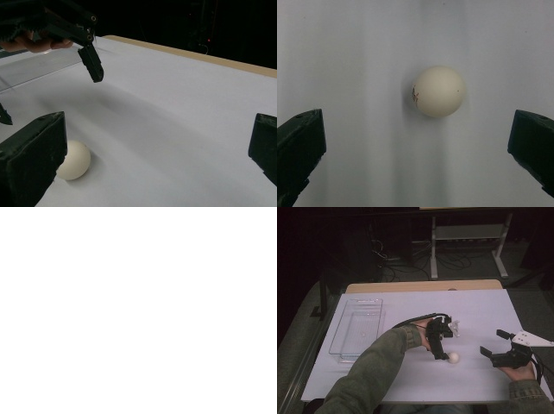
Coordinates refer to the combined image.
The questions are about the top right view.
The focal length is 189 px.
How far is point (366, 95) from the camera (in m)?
0.17
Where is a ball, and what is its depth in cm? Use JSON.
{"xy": [439, 91], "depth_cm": 13.3}
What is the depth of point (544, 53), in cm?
16.6
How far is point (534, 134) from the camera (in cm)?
7.4
